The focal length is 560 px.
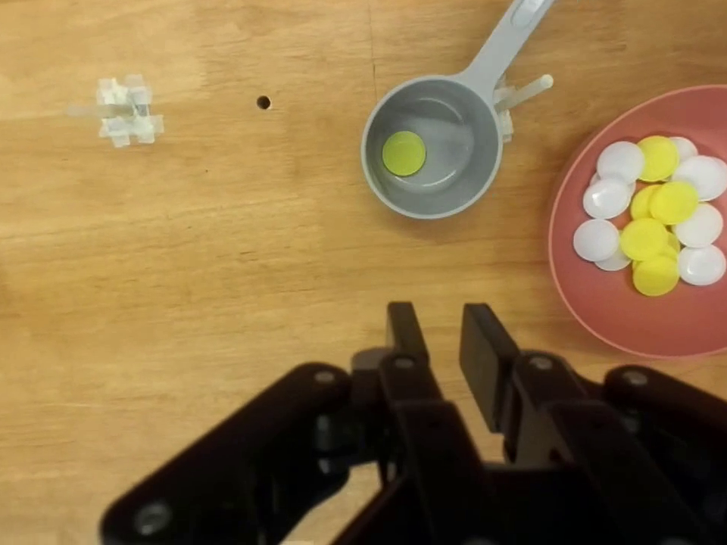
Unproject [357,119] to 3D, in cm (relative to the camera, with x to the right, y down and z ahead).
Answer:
(-0.4, -10.8, 39.2)

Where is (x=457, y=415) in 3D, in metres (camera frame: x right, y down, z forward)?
(0.017, 0.026, 0.102)

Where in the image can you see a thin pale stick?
(528, 91)

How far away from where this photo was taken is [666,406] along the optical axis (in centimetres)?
11.4

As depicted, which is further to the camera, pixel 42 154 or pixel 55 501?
pixel 55 501

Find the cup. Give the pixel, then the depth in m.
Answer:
(455,144), 0.395 m

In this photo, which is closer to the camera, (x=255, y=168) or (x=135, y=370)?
(x=255, y=168)

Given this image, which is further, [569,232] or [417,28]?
[569,232]

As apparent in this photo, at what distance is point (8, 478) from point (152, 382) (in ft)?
0.554

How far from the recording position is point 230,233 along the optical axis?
16.31 inches

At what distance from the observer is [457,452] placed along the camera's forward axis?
0.299 feet

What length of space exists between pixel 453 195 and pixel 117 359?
29.4cm

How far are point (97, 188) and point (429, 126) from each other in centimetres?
24.8

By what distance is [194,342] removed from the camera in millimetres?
438

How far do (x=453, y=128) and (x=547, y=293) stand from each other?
14.2 cm

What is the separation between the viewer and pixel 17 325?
0.436 meters

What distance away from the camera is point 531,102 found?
389mm

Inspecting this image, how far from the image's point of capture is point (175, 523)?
0.080 meters

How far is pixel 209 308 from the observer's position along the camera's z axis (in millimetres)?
430
